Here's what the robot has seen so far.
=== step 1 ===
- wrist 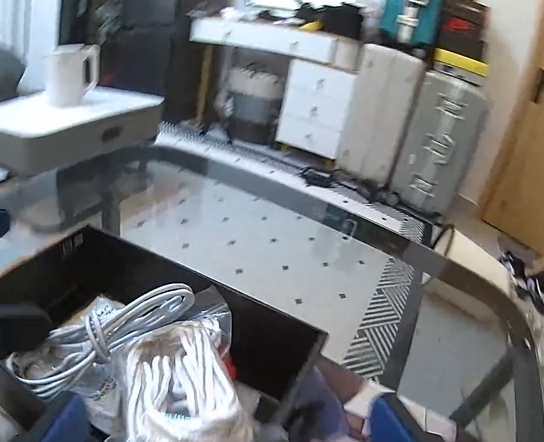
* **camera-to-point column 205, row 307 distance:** 19.6 cm
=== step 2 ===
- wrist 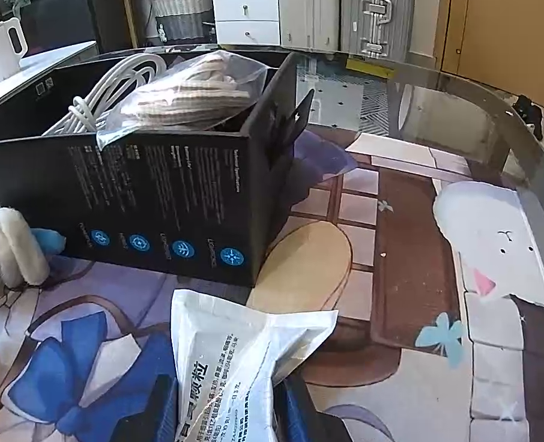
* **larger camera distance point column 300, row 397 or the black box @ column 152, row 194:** The black box @ column 152, row 194
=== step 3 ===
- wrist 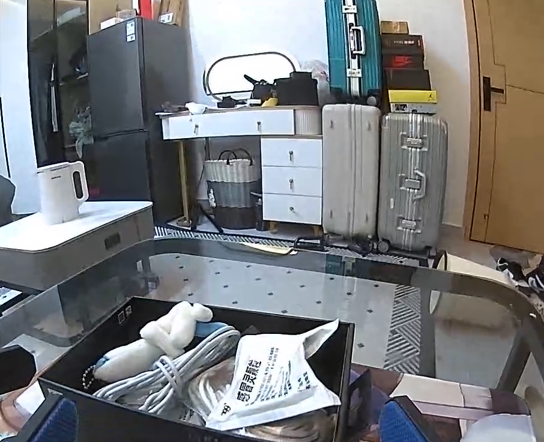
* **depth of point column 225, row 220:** 229.0 cm
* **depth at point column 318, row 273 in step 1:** 38.9 cm
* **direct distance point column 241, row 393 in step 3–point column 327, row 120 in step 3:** 181.1 cm
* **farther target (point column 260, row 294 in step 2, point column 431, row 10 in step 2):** Point column 431, row 10 in step 2
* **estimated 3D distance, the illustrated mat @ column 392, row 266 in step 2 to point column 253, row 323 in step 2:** 8.1 cm
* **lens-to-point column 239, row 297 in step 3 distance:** 49.1 cm
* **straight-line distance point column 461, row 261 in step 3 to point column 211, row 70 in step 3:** 197.7 cm
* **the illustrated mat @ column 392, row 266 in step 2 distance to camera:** 17.4 cm
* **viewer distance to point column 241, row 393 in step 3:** 17.8 cm
